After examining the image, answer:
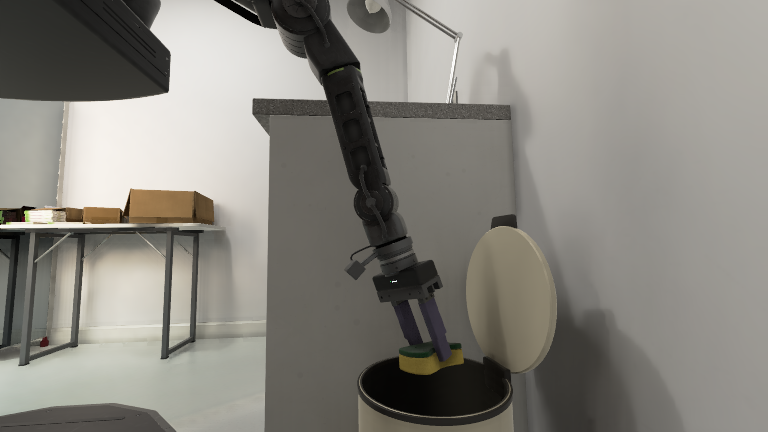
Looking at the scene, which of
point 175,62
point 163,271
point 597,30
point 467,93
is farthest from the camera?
point 175,62

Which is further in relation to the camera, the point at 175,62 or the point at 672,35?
the point at 175,62

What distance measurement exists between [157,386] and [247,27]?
2215mm

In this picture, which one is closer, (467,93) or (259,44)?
(467,93)

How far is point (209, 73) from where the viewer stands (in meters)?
2.167

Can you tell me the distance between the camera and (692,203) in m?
0.369

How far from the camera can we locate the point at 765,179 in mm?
303

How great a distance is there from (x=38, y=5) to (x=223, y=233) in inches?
73.53

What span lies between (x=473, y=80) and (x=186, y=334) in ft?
7.059

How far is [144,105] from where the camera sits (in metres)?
2.108

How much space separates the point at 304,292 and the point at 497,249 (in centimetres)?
41.5

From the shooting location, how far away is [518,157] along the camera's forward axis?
2.486 feet

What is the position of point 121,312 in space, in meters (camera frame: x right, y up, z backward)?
(-1.632, -0.600, -1.978)

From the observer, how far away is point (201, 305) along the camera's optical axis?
2.025m

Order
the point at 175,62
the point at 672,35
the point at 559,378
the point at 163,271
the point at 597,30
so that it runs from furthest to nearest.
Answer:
the point at 175,62
the point at 163,271
the point at 559,378
the point at 597,30
the point at 672,35

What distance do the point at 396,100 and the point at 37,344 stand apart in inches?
106.86

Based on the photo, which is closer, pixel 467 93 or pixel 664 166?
pixel 664 166

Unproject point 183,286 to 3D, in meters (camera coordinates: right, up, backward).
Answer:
(-1.276, -0.449, -2.026)

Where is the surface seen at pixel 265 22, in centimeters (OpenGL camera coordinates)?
(-20.7, 33.8, -55.6)

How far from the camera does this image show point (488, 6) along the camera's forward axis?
918 millimetres

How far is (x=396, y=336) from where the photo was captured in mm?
711

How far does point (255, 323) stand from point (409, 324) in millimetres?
1790

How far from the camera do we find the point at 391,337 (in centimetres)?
71.0
